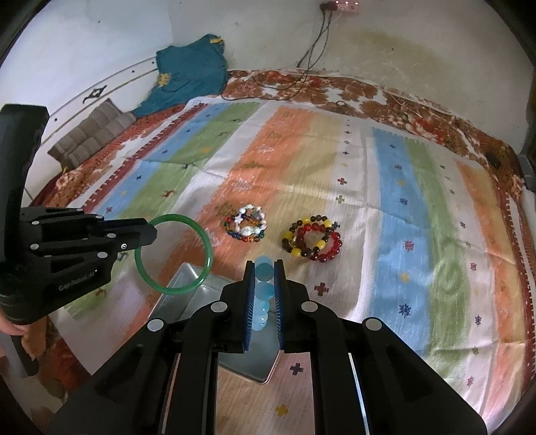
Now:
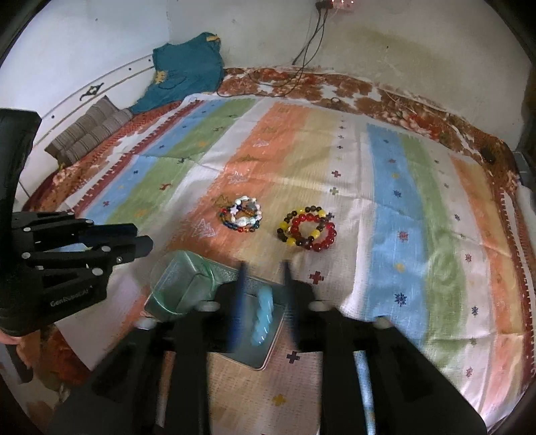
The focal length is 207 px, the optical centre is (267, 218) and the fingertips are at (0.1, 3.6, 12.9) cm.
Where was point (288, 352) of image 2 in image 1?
[291, 364]
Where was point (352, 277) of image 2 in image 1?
[357, 288]
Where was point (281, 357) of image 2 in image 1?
[284, 368]
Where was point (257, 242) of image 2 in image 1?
[261, 252]
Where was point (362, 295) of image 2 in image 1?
[367, 307]
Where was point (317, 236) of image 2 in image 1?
[322, 247]
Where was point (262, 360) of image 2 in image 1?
[266, 373]
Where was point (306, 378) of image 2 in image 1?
[308, 389]
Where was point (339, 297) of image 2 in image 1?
[344, 309]
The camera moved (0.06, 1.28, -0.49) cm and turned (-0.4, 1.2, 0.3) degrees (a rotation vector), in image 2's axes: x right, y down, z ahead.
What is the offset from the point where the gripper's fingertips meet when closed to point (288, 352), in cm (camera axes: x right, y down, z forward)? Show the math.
Same point in image 1: (291, 364)
Lens distortion: too large to triangulate
Depth ≈ 20.5 cm
Right of the camera ≈ 2.5 cm
Down from the camera ≈ 15.8 cm
From the fingertips = (right, down, depth) - fingertips = (2.5, 15.8, 20.5) - (0.1, 3.6, 12.9) = (2.4, 12.2, 7.6) cm
Would closing now pinch that exact spot? no
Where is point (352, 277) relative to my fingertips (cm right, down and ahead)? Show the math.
Same point in image 1: (357, 288)
Lens distortion: too large to triangulate
Depth ≈ 26.4 cm
Right of the camera ≈ 12.0 cm
Down from the camera ≈ 8.2 cm
From the fingertips = (right, down, depth) - fingertips = (12.0, 8.2, 26.4) - (0.1, 3.6, 12.9) = (11.9, 4.6, 13.5) cm
Would closing now pinch that exact spot? no
